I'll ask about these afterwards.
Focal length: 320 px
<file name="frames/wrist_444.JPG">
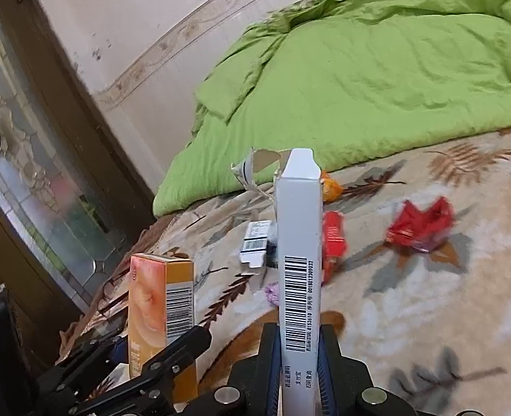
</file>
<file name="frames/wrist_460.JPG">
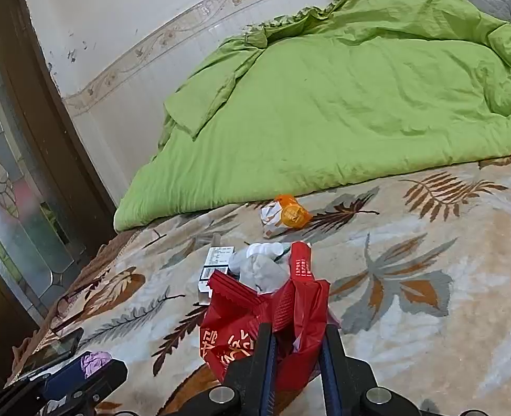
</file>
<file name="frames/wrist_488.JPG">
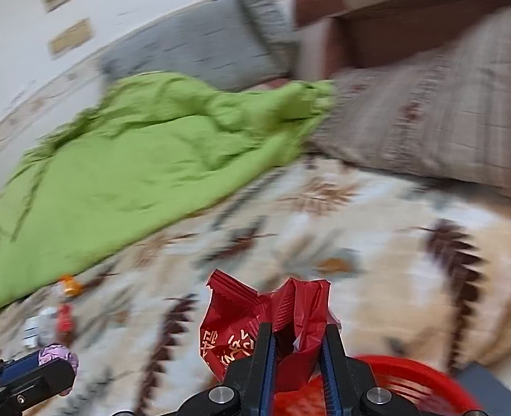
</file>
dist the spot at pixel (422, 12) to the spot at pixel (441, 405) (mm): 741
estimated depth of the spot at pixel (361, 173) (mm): 584
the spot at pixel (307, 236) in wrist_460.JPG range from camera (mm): 450
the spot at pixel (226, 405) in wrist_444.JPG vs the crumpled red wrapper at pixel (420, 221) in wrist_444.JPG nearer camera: spot at pixel (226, 405) in wrist_444.JPG
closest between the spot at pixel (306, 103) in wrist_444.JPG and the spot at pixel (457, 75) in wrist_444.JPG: spot at pixel (457, 75) in wrist_444.JPG
